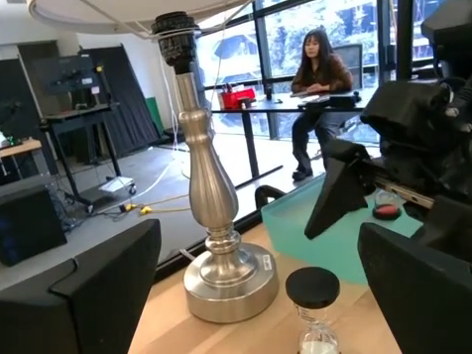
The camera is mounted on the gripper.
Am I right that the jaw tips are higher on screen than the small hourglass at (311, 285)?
Yes.
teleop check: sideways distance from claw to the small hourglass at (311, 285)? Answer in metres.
Probably 0.063 m to the right.
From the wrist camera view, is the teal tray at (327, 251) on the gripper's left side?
No.
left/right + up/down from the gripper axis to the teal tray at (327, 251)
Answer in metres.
You'd move 0.122 m to the right and 0.182 m down.
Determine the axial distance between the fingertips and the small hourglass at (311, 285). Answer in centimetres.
The small hourglass at (311, 285) is 13.5 cm ahead.
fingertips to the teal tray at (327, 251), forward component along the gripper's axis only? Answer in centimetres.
Something like 27.4 cm.
